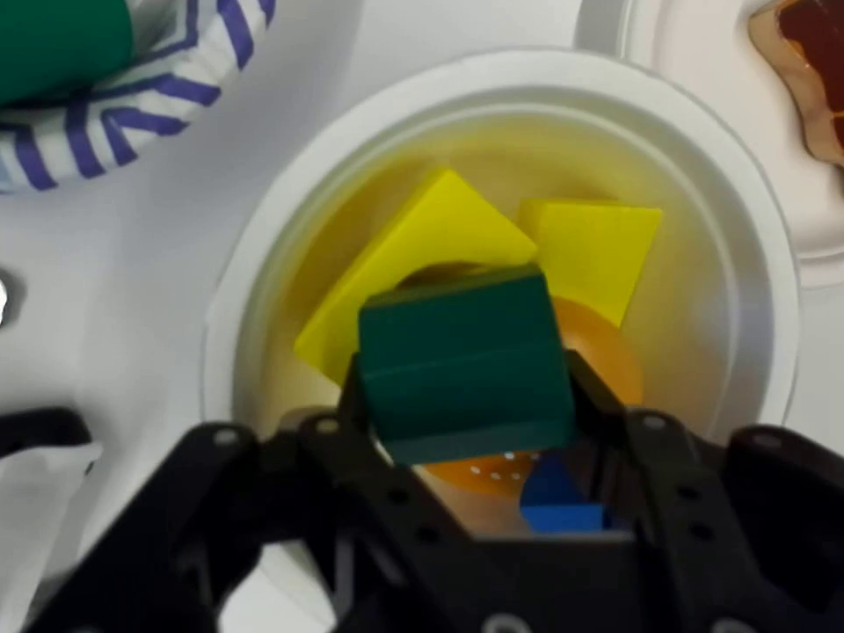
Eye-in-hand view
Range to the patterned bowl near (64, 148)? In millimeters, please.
148 millimeters
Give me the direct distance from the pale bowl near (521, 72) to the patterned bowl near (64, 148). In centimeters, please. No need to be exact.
10 centimeters
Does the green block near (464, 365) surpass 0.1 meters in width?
No
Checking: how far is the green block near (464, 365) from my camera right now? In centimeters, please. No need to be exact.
14 centimeters
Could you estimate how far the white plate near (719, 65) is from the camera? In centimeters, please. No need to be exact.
21 centimeters
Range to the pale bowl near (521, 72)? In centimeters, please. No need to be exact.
14 centimeters
